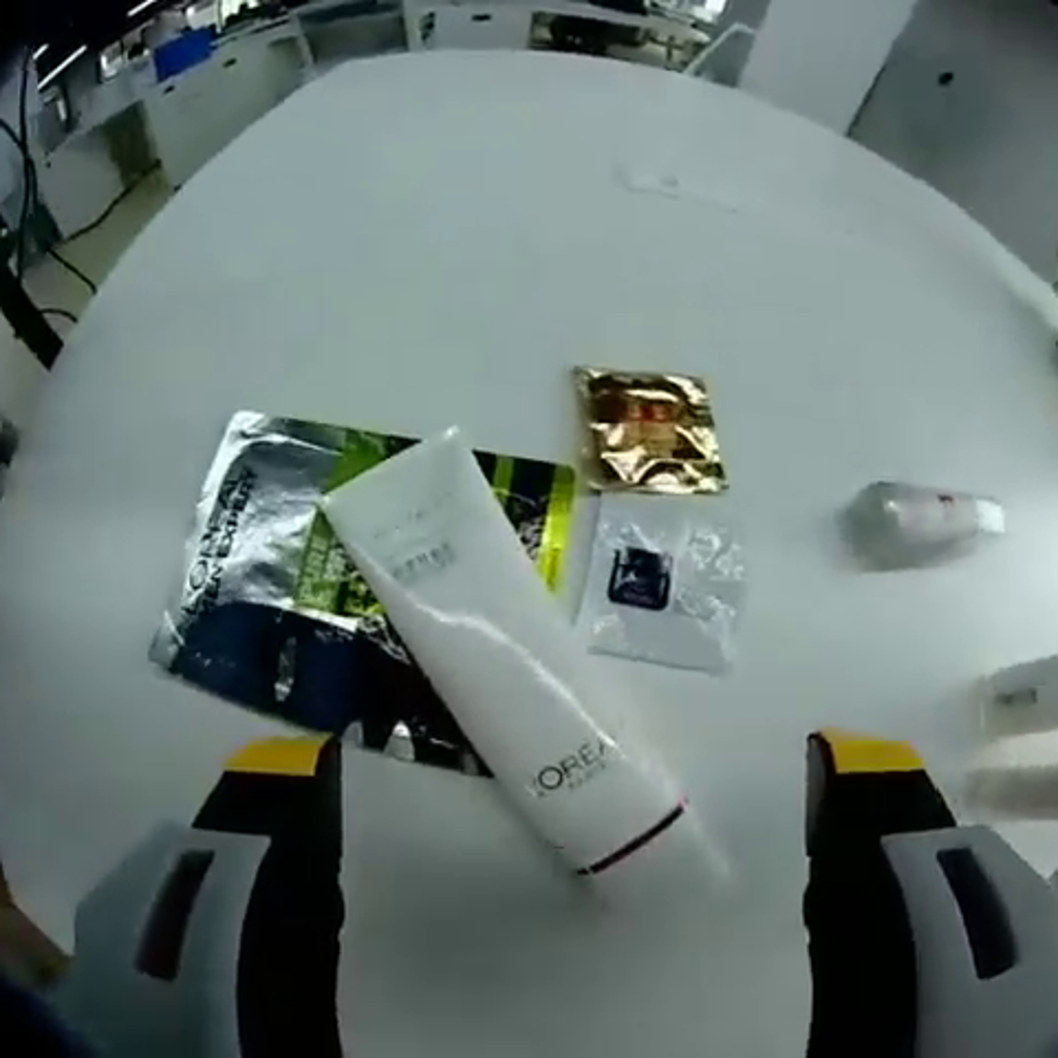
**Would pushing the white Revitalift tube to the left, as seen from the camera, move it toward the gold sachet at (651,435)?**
no

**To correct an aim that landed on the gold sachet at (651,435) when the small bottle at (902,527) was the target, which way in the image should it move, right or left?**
right

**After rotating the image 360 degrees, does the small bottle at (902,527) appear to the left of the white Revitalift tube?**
no

